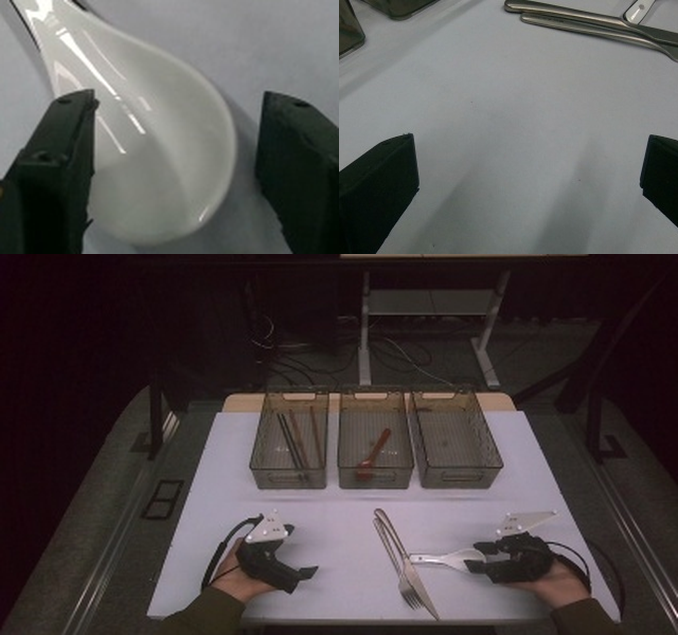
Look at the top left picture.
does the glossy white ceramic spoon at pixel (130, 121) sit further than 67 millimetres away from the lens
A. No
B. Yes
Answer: B.
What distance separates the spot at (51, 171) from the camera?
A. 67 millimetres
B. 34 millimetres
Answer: A.
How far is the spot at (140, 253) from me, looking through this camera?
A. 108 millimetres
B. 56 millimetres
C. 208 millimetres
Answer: A.
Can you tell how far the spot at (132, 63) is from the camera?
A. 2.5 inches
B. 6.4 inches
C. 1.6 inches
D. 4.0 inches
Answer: D.
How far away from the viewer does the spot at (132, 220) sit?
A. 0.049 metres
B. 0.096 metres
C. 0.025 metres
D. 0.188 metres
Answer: B.
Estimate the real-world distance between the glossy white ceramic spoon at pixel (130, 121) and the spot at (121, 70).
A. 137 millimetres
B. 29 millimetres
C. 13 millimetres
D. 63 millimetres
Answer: C.
